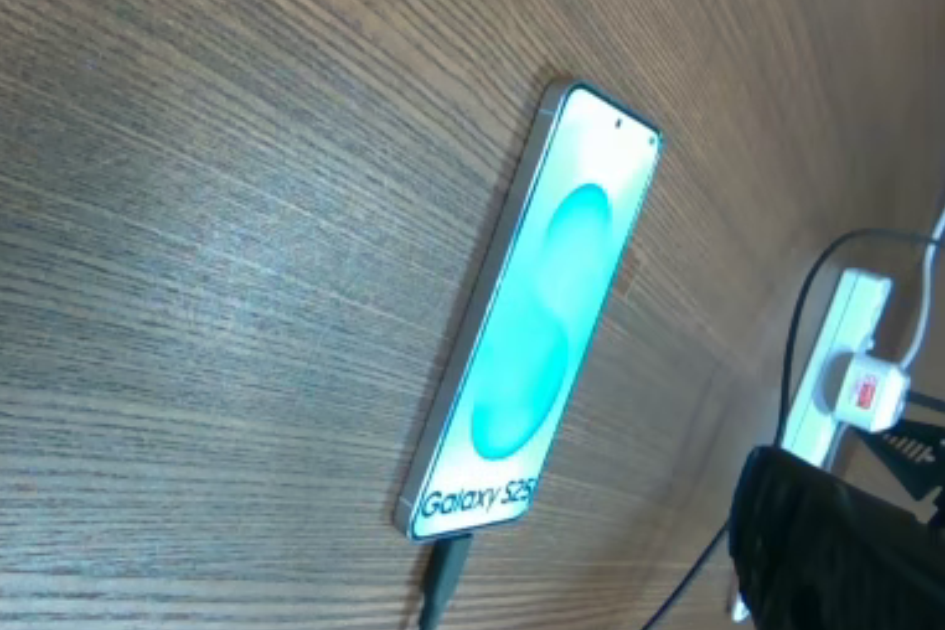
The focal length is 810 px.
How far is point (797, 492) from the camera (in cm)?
8.3
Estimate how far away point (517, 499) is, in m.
0.28
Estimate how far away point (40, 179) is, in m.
0.14
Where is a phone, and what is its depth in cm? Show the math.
Location: (589, 162)
Edge pixels: (452, 535), (611, 99)
Span in the image = sqrt((611 - 452)**2 + (535 - 99)**2) = 464 px
Physical span ~ 14.7 cm
Depth = focal length * physical span / span in the image = 810 * 14.7 / 464 = 25.7 cm
